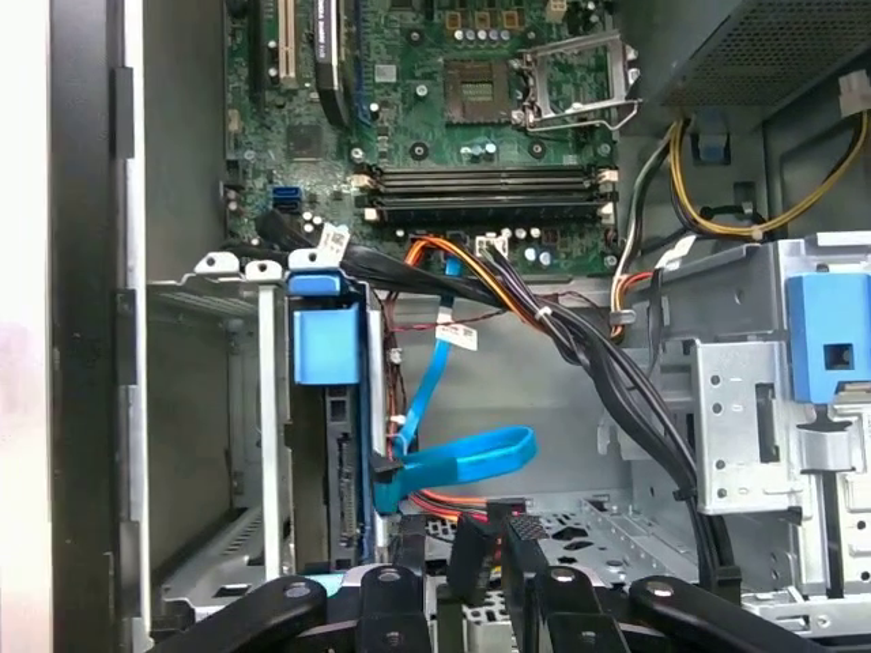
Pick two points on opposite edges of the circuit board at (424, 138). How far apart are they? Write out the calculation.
Actual span ≈ 24.0 cm
Endpoints: (227, 138), (610, 138)
Apparent span = 610 − 227 = 383 px
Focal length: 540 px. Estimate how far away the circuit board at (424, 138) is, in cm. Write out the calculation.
Distance from the camera = focal length × actual span / apparent span = 540 × 24.0 / 383 = 33.8 cm
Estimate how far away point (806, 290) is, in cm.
18.7
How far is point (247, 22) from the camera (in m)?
0.337
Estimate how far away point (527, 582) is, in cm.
12.1
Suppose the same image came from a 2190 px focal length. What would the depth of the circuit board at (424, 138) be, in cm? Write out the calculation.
Distance from the camera = focal length × actual span / apparent span = 2190 × 24.0 / 383 = 137.2 cm
